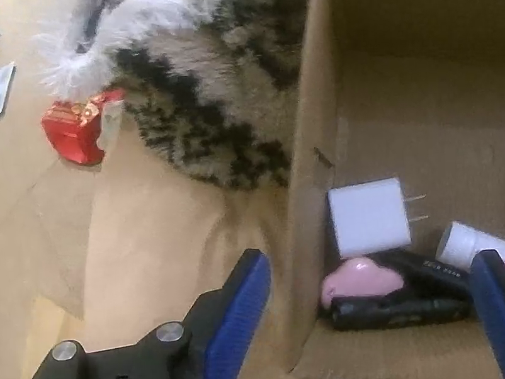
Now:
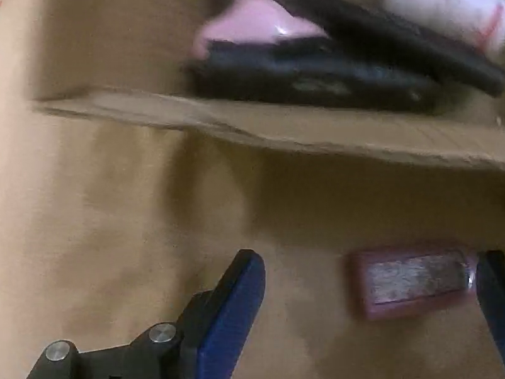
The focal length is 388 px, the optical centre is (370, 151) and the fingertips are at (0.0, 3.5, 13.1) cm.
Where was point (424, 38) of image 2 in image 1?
[463, 279]
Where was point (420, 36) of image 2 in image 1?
[461, 279]
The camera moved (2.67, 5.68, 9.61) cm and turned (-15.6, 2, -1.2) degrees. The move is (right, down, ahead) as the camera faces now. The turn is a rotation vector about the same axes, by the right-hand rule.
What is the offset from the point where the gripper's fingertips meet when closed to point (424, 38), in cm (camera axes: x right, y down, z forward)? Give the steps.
Match in image 1: (463, 279)
Lens distortion: too large to triangulate
Depth by eye ~ 13.6 cm
Right of the camera ~ 2.0 cm
Down from the camera ~ -4.1 cm
From the fingertips = (right, down, depth) - fingertips = (2.0, -4.1, 13.6) - (0.0, 3.5, 13.1) = (2.0, -7.6, 0.5) cm
Between the fingers? no
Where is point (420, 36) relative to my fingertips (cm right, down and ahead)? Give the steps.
Match in image 1: (461, 279)
Lens distortion: too large to triangulate
Depth by eye ~ 13.6 cm
Right of the camera ~ 1.8 cm
Down from the camera ~ -4.2 cm
From the fingertips = (right, down, depth) - fingertips = (1.8, -4.2, 13.6) - (0.0, 3.5, 13.1) = (1.8, -7.7, 0.5) cm
Between the fingers? no
